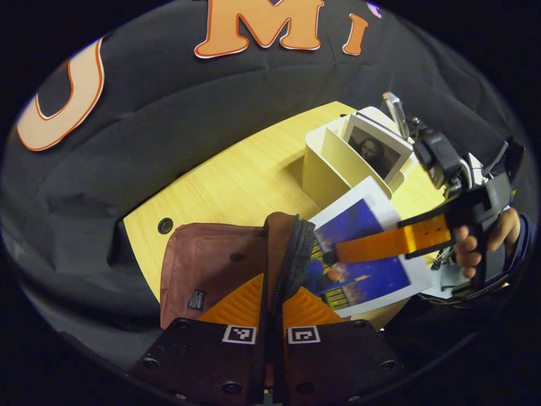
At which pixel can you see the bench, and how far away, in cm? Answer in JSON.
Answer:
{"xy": [240, 180], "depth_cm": 52.8}

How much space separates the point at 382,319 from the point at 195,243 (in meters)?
0.500

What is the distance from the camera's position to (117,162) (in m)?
0.320

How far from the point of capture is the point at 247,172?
0.543 meters

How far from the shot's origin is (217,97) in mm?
362

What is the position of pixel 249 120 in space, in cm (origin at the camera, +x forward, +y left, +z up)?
(51.9, 6.6, 29.8)

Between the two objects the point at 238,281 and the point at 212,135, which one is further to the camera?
the point at 212,135

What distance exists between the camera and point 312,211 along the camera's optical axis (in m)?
0.469

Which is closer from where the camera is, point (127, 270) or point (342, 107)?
point (127, 270)

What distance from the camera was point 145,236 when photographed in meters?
0.437

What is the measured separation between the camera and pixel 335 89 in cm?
63.0

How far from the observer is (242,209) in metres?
0.478

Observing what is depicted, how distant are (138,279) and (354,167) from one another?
2.375 feet

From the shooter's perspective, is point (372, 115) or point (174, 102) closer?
point (174, 102)

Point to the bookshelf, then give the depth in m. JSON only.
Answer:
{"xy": [327, 163], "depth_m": 0.337}

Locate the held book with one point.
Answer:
[377,283]

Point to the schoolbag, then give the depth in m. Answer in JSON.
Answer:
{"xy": [211, 265], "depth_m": 0.326}

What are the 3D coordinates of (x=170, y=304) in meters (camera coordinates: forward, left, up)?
(0.257, 0.194, -0.224)

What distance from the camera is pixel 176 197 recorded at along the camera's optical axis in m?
0.509

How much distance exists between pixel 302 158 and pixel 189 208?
395mm

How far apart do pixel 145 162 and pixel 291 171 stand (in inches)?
16.81
